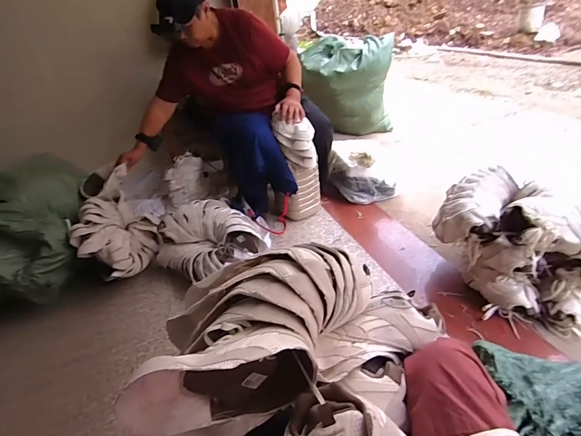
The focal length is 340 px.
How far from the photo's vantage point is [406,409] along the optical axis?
47.2cm

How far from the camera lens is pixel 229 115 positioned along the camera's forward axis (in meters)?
1.58

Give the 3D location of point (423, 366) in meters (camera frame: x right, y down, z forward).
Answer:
(0.187, 0.208, 0.480)

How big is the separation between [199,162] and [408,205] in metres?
1.03

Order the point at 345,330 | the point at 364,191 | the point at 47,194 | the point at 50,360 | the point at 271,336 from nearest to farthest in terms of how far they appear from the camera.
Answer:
the point at 271,336 < the point at 345,330 < the point at 50,360 < the point at 47,194 < the point at 364,191

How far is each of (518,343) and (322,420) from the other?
846 mm

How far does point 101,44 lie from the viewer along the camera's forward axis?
2.18m

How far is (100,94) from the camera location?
2391mm

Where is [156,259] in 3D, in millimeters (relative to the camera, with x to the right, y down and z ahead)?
(-514, 159, 1316)

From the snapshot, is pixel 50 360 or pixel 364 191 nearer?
pixel 50 360

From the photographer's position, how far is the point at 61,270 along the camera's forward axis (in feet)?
3.93

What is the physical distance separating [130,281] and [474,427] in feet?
4.03

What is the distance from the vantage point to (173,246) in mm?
1268

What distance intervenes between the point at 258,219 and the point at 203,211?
0.26 meters

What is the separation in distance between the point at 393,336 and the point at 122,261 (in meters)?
1.01

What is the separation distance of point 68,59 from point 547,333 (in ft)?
9.46

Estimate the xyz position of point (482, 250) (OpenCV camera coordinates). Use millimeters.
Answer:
(578, 99, 1031)

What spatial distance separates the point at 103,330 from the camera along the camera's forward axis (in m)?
1.15

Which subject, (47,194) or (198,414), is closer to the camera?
(198,414)

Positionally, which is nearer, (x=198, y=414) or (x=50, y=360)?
(x=198, y=414)

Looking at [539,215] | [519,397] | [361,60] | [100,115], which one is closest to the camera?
[519,397]

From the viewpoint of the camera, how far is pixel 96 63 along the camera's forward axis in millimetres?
2260

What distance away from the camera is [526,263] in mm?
931
